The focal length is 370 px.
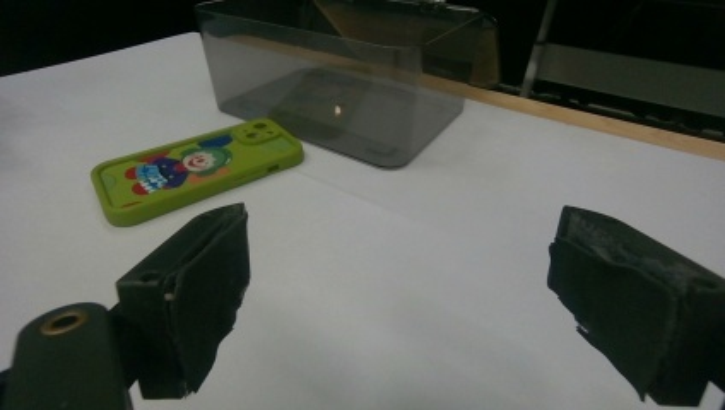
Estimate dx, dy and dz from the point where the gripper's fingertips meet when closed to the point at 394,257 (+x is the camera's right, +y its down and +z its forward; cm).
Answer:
(1.1, 2.6, 12.0)

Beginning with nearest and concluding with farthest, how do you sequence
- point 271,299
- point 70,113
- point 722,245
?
point 271,299 → point 722,245 → point 70,113

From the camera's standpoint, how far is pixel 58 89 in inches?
16.77

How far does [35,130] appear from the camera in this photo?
35.0cm

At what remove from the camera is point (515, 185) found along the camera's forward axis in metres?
0.296

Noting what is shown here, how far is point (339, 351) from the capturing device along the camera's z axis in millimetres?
182

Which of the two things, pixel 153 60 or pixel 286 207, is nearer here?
pixel 286 207

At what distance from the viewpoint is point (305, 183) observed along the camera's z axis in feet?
0.955

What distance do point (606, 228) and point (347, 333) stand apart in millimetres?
141

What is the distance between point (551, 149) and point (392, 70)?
0.182m

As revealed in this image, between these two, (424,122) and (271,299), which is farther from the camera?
(424,122)

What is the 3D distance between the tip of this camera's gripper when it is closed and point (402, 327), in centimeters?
10.0

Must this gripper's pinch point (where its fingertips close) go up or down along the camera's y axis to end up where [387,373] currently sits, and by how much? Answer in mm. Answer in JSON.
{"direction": "down", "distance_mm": 73}

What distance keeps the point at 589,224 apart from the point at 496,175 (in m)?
0.237

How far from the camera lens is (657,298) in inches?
2.45

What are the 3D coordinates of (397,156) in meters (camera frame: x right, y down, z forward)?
(0.029, -0.039, 0.299)

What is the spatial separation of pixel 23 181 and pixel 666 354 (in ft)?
1.269

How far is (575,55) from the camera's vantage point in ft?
4.745

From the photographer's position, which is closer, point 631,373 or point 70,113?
point 631,373

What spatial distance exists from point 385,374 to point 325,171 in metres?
0.175

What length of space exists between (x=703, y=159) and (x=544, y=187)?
0.559ft

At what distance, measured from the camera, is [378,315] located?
0.199 m

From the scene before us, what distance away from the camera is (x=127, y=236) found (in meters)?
0.241

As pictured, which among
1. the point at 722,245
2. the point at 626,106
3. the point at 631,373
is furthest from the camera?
the point at 626,106

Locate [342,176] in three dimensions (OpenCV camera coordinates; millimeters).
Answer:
(-15, -22, 301)

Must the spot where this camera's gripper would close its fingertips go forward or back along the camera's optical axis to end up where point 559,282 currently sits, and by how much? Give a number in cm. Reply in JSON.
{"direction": "back", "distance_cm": 2.5}

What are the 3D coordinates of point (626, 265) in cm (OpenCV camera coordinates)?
(4.9, 1.1, 6.9)
